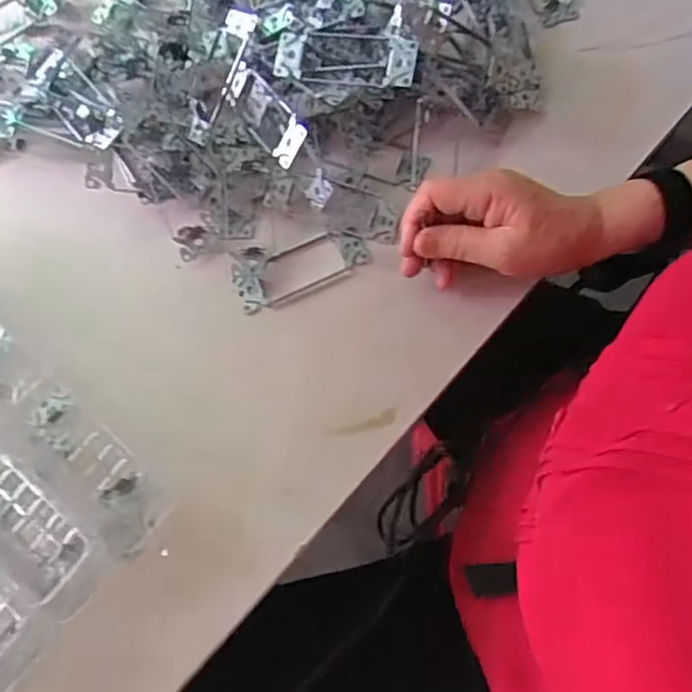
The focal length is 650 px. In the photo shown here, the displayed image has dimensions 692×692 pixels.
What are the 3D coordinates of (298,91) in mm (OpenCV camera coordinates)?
(-36, -193, 489)

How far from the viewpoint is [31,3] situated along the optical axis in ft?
1.84

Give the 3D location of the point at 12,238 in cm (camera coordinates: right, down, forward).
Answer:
(-26.9, -8.7, 52.1)

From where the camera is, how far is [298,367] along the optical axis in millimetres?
476

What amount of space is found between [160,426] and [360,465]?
14.1cm

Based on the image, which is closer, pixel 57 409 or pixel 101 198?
pixel 57 409

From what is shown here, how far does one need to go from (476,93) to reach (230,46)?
201mm

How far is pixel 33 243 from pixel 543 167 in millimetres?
418

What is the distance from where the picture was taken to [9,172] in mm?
535

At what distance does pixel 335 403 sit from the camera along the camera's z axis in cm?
46.9

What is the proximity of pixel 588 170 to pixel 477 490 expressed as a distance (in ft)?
0.91

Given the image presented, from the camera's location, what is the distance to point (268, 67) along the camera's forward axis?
512 mm

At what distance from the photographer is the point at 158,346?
48.4 centimetres

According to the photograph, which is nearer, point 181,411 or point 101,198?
point 181,411

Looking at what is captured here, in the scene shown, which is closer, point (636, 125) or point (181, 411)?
point (181, 411)

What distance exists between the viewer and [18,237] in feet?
1.71

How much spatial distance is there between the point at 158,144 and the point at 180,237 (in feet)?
0.24

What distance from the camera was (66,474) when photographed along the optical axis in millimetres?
425

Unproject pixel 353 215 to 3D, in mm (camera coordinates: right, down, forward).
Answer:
(6, -102, 503)

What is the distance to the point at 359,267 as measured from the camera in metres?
0.50

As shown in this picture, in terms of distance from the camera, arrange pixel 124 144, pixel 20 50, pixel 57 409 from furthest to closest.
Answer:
pixel 20 50 > pixel 124 144 > pixel 57 409

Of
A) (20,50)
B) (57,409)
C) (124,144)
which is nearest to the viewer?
(57,409)

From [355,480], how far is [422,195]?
204 millimetres
